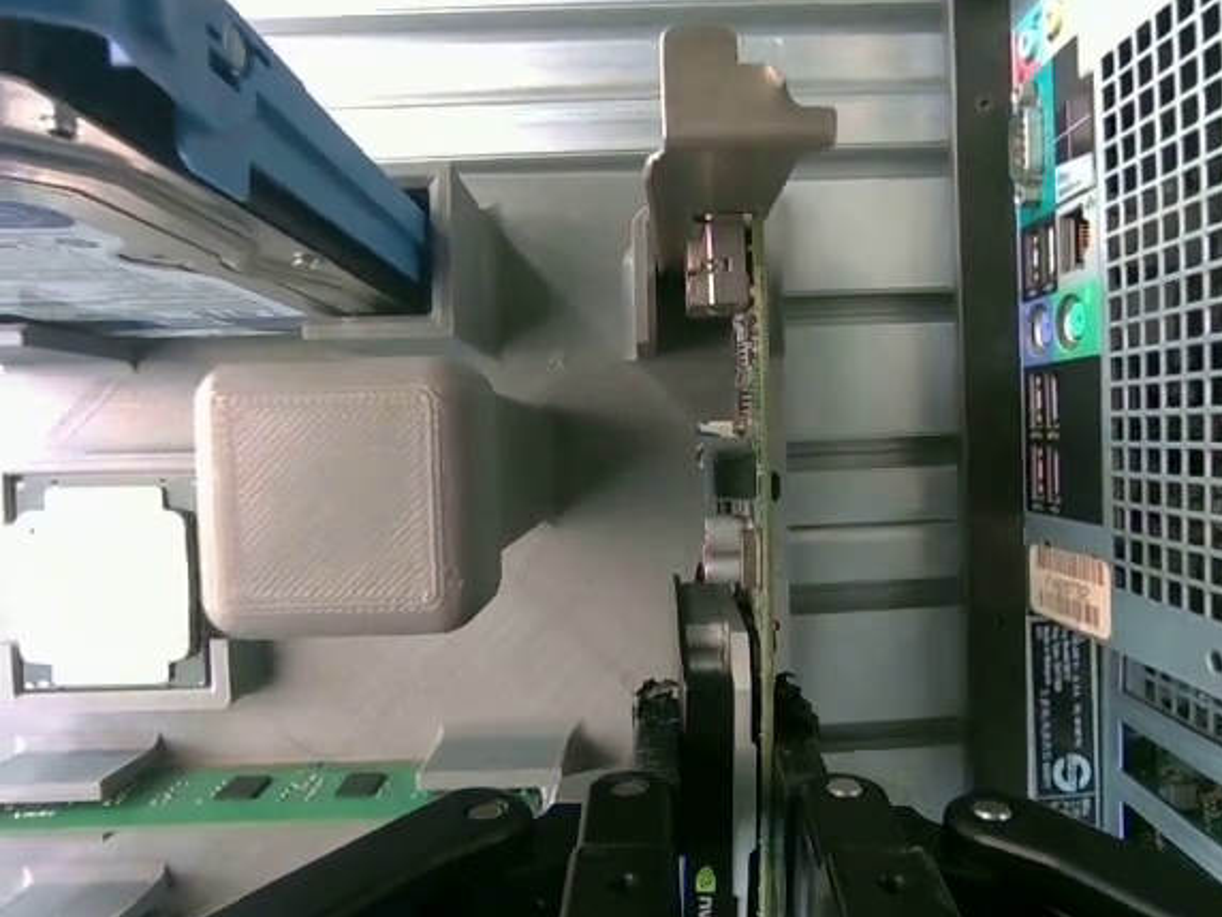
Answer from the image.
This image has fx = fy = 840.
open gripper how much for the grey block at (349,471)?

30 millimeters

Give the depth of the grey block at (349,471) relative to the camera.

85 millimeters

